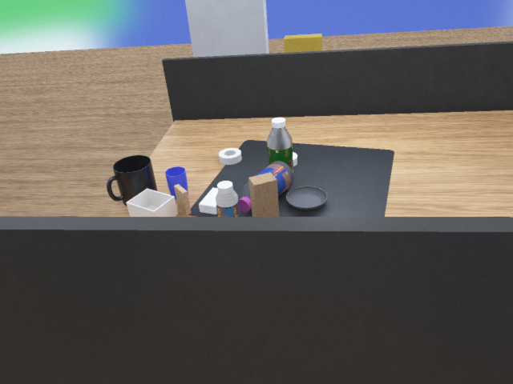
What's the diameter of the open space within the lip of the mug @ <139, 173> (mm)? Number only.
82
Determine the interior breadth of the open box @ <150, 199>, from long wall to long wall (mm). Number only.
59
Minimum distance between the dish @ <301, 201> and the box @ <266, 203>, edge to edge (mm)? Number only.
53
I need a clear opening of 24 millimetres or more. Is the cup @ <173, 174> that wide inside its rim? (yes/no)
Yes
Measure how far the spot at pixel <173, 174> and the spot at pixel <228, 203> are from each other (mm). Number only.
224
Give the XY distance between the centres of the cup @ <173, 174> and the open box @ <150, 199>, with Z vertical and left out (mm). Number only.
96
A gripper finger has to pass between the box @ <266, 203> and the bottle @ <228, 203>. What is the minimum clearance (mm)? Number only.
29
